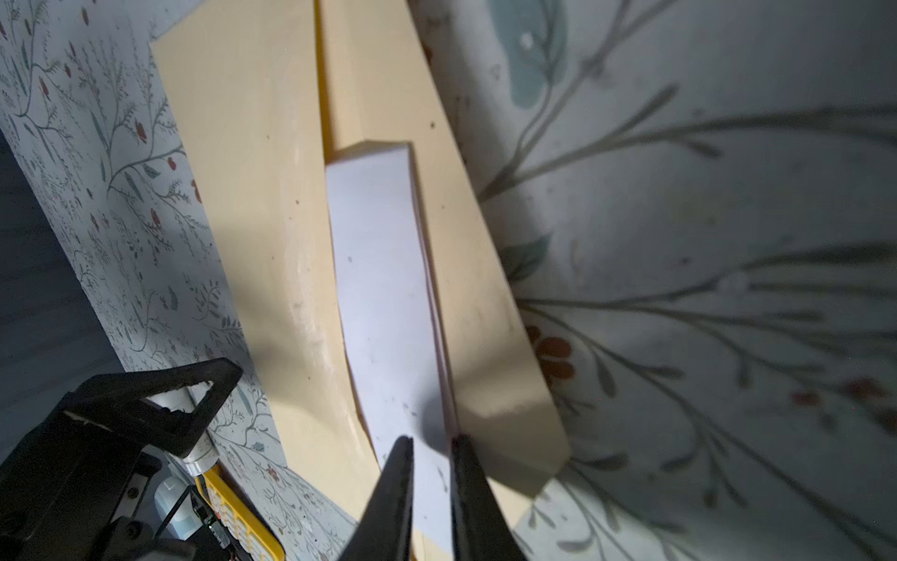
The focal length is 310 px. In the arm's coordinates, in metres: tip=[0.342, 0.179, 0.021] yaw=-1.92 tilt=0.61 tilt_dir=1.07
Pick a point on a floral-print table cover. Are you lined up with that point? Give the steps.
Floral-print table cover: at (677, 137)
Where the gripper would land if lowered straight down: (441, 437)
Offset right in the image ≈ 0.041 m
Offset up in the image ≈ 0.082 m
Image right, in the arm's axes = (cos(yaw), sin(yaw)) = (cos(-1.92), sin(-1.92)) = (-0.342, -0.940)
Image up, in the arm's axes = (-sin(yaw), cos(yaw)) = (0.940, -0.342)
Move = offset right × image right + offset up × image up = 0.041 × (-0.342, -0.940) + 0.082 × (0.940, -0.342) = (0.063, -0.067) m
New position = tip + move = (0.342, 0.179) + (0.063, -0.067) = (0.405, 0.112) m
Distance to move = √(0.063² + (-0.067)²) = 0.092 m
Lined up (within 0.02 m)? 0.092 ≥ 0.02, so no
